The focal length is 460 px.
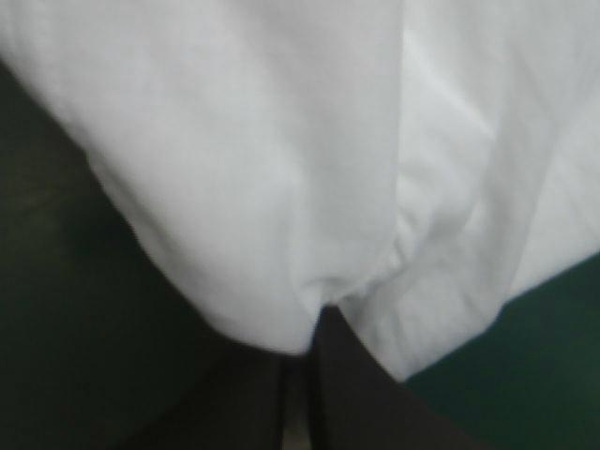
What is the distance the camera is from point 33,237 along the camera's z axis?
0.11m

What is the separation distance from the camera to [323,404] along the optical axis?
0.07m

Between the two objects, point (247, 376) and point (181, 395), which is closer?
point (247, 376)

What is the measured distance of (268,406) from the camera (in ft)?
0.23

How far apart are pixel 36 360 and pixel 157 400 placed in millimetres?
33

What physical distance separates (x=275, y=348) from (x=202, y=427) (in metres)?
0.03

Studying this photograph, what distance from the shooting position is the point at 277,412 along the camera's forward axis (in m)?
0.07

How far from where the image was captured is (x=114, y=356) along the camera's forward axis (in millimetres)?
125

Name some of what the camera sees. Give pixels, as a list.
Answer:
- T-shirt [282,169]

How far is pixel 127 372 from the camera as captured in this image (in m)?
0.13

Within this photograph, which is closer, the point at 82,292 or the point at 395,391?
the point at 395,391

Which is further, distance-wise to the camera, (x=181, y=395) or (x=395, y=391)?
(x=181, y=395)

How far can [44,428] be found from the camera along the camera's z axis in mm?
129

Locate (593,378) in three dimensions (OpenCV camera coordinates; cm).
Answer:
(9.3, 5.5, 14.6)

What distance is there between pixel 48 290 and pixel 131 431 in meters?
0.05

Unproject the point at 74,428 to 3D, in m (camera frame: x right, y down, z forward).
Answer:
(-0.061, 0.063, 0.130)

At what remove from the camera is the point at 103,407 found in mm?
129
